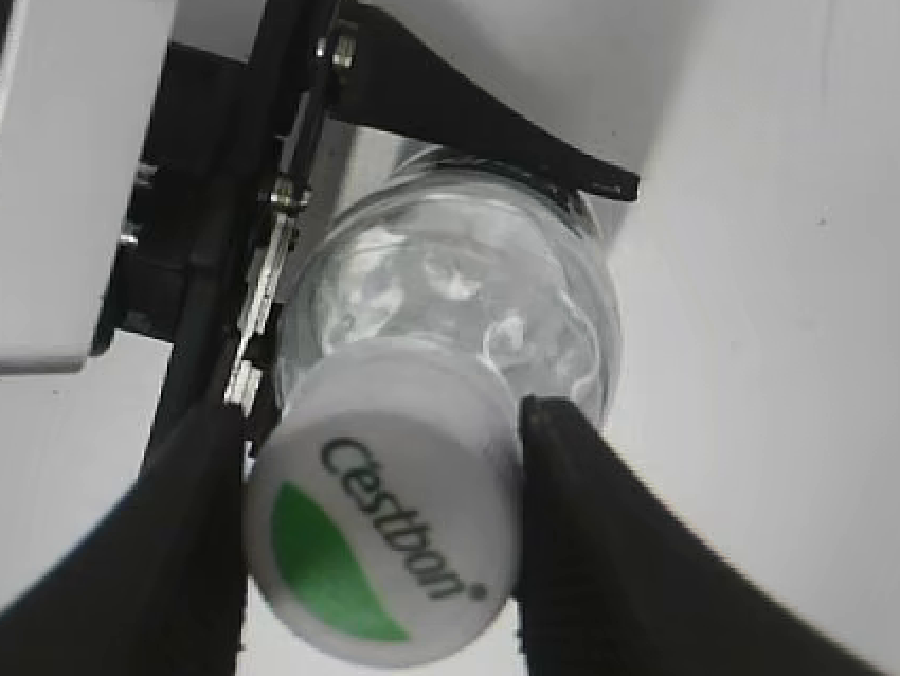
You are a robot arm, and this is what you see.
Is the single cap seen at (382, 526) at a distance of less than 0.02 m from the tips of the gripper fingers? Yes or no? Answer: yes
